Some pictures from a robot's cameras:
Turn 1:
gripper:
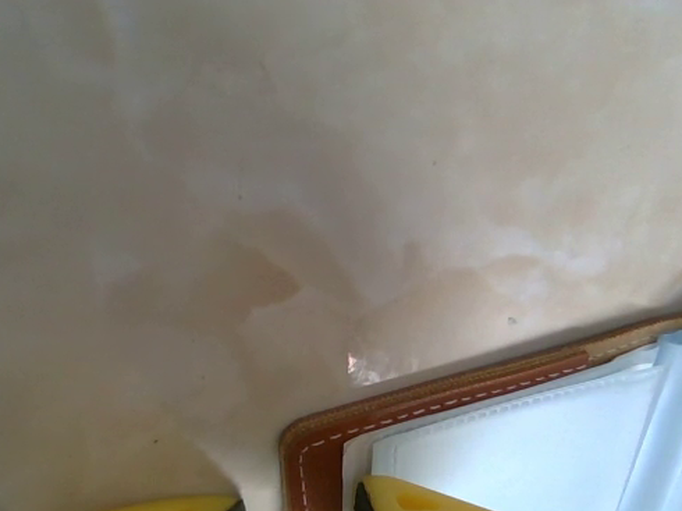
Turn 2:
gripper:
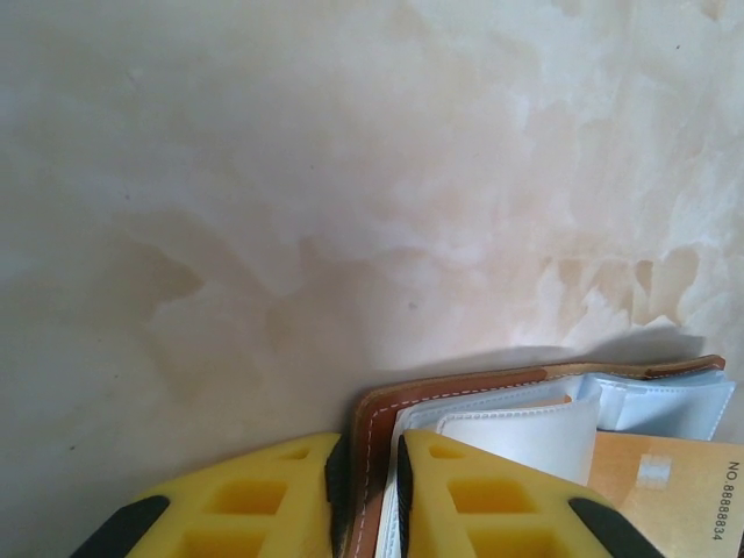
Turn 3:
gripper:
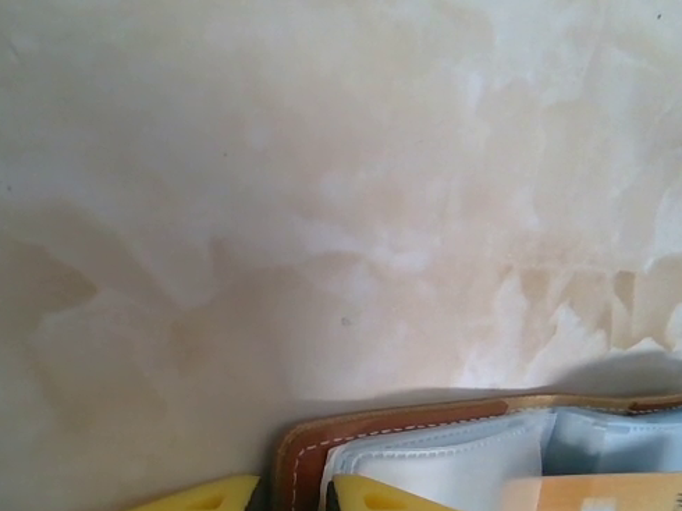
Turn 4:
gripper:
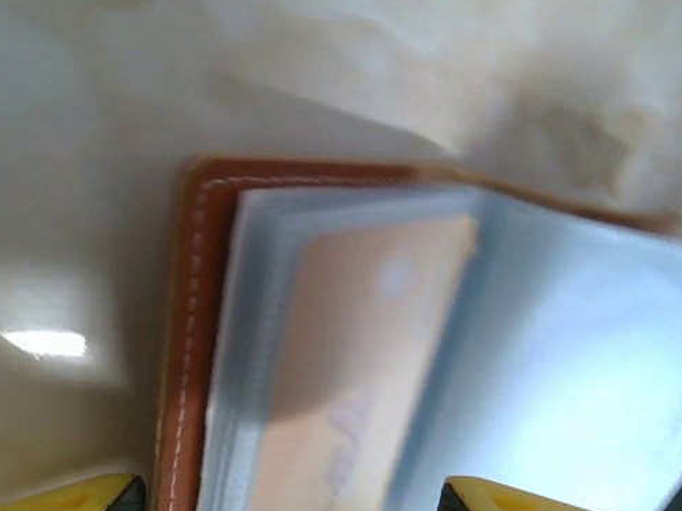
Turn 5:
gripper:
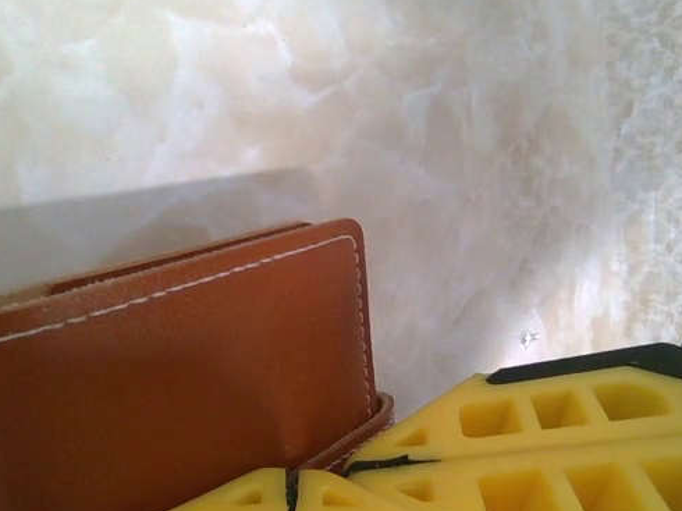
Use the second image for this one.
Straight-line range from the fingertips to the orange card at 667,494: 9 cm.
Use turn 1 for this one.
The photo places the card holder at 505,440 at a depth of 10 cm.
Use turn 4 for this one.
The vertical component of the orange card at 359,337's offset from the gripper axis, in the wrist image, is 2 cm up.
